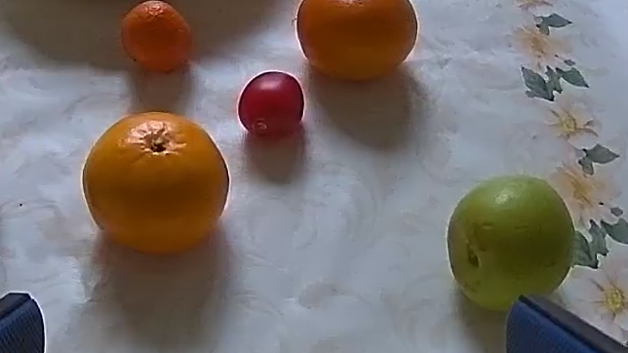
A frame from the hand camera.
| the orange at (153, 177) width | 5.7cm. |
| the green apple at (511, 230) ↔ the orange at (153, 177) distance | 13.5cm. |
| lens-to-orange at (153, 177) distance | 27.1cm. |
